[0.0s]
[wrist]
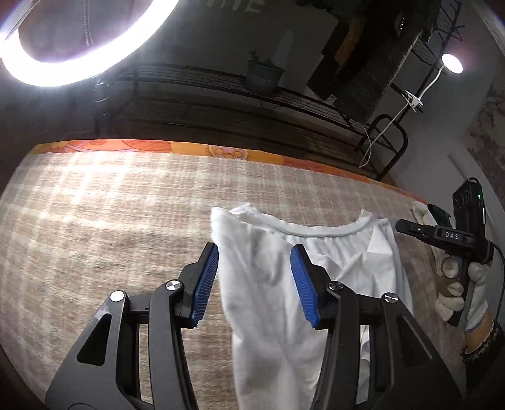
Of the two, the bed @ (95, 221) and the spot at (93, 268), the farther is the bed @ (95, 221).
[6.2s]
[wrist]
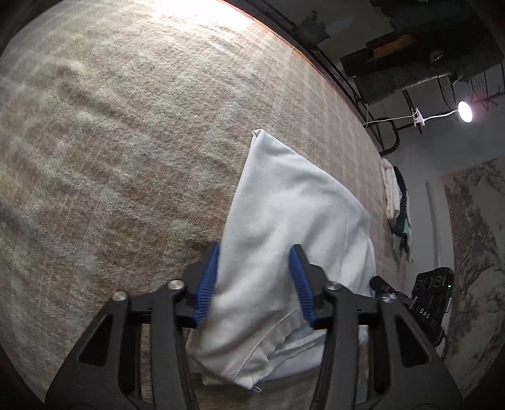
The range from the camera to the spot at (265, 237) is 13.4 centimeters.
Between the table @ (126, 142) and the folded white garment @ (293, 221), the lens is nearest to the table.
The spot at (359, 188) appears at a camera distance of 29.5 centimeters.
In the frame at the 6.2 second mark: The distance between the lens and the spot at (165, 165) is 11.5 centimeters.
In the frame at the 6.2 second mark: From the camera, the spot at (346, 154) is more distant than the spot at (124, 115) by 18.8 centimeters.
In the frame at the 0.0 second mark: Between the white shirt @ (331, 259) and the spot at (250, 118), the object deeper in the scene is the spot at (250, 118).
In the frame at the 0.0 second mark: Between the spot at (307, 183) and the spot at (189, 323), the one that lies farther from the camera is the spot at (307, 183).
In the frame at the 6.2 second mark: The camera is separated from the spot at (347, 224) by 19.1 centimeters.
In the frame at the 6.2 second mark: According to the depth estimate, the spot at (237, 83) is 17.2 centimeters from the camera.
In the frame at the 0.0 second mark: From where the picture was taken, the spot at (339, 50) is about 53.3 centimeters away.
